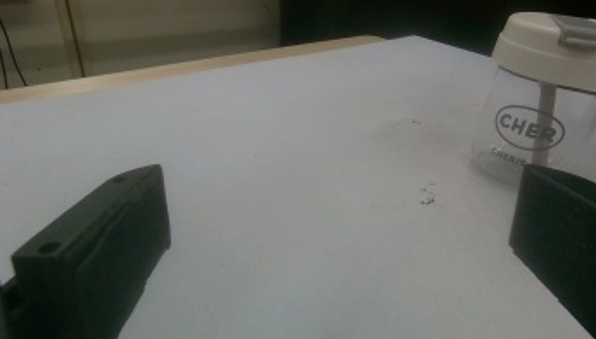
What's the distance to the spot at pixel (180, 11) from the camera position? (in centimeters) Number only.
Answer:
153
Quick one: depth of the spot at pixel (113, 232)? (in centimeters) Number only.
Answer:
7
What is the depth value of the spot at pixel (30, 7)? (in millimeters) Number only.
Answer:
1170
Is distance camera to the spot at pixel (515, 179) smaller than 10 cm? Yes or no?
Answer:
No
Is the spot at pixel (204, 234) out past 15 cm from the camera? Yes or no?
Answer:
Yes
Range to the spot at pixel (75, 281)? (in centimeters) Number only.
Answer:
6
